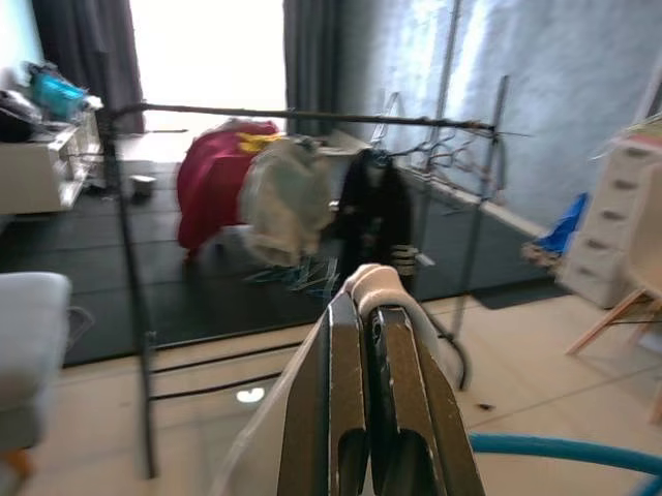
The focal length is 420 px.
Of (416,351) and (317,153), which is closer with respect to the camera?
(416,351)

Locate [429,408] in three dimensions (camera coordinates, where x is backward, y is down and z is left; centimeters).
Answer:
(-6.9, 2.7, -1.6)

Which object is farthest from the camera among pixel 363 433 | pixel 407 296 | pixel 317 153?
pixel 317 153

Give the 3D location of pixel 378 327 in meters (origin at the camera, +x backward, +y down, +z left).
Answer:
(-0.086, 0.017, -0.009)

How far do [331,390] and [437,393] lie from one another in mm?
18

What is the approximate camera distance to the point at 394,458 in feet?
0.22

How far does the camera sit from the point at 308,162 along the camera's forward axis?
1.05 m

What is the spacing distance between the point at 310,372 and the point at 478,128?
1225 millimetres

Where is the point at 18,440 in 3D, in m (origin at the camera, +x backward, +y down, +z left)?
(-0.907, 0.429, 0.689)

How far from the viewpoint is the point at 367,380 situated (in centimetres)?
7.7

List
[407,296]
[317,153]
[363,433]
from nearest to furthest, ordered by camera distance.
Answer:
[363,433]
[407,296]
[317,153]

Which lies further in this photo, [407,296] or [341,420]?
[407,296]

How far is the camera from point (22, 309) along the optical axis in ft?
3.34

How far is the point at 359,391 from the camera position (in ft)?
0.23

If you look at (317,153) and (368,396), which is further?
(317,153)

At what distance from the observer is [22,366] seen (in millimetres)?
879

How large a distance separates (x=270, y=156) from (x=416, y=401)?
0.92 metres

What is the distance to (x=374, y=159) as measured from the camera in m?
1.08

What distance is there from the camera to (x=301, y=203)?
1038mm

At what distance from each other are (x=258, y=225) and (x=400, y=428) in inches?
33.37

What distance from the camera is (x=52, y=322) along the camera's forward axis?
102.9 centimetres

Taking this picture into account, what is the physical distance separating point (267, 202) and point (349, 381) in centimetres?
86.4

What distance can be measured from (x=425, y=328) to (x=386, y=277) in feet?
0.05
